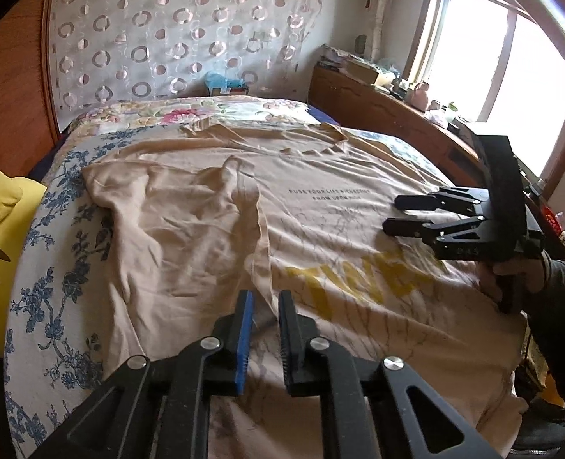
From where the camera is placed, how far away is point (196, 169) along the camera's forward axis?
0.230 m

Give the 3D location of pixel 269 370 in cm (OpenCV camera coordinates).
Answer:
(-0.6, 7.6, 11.4)

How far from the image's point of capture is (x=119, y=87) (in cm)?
131.1

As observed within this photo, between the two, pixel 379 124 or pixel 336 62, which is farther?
pixel 336 62

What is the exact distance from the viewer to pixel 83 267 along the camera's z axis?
5.08 inches

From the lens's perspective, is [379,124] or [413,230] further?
[379,124]

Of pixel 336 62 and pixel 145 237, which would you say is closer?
pixel 145 237

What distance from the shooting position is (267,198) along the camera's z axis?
221 millimetres

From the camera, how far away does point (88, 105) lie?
48.99 inches

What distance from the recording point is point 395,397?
4.6 cm

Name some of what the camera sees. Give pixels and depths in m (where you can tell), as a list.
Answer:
- wooden headboard shelf (389,94): 1.468 m
- beige T-shirt (331,227): 0.213 m
- floral bedsheet (57,251)

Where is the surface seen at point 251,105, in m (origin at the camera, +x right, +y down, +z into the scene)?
(-0.164, -0.710, 1.235)

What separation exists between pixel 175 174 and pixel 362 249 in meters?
0.190

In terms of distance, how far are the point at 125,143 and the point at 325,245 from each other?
27.7 centimetres

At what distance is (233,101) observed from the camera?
4.063ft

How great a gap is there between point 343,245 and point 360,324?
7.0 cm

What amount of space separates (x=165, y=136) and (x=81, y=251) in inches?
7.06

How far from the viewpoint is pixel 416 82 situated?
1537mm
